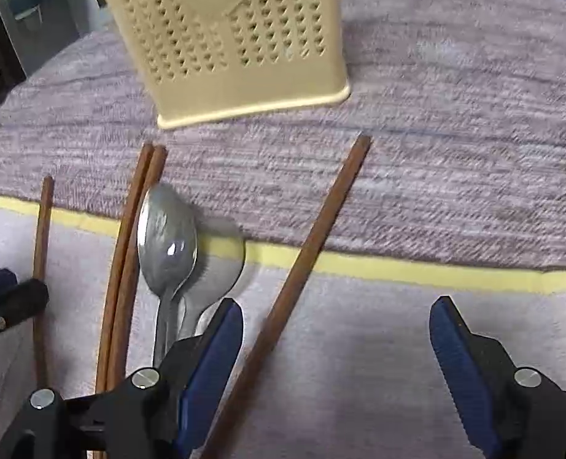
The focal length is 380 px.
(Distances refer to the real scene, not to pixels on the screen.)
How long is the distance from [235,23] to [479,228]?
0.546ft

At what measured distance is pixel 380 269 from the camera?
0.153 meters

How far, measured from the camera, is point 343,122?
216 mm

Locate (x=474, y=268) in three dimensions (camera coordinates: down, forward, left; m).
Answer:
(0.017, 0.143, -0.079)

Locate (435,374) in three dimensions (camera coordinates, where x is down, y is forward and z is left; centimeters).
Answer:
(5.4, 12.1, -5.3)

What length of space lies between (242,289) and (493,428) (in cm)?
11.7

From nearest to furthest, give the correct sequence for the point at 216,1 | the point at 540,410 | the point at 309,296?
the point at 540,410
the point at 309,296
the point at 216,1

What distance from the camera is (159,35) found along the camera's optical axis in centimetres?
19.3

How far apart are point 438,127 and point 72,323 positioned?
0.226 metres

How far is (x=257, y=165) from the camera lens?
0.206 metres

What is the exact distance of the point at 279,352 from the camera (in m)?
0.140

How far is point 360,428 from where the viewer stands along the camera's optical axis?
0.381 ft

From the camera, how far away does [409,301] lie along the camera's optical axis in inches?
5.58

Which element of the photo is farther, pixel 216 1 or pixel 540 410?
pixel 216 1

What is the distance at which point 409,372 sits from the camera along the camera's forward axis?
0.408 ft

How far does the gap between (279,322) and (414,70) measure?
0.652 ft

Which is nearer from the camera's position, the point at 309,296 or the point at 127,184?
the point at 309,296

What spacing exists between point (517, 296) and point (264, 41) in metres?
0.185

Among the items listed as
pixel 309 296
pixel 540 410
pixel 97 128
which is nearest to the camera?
pixel 540 410

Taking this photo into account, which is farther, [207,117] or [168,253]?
[207,117]

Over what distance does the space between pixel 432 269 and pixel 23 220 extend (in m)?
0.260

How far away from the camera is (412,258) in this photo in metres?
0.153

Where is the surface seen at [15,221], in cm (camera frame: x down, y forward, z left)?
(-0.2, 22.5, 19.7)
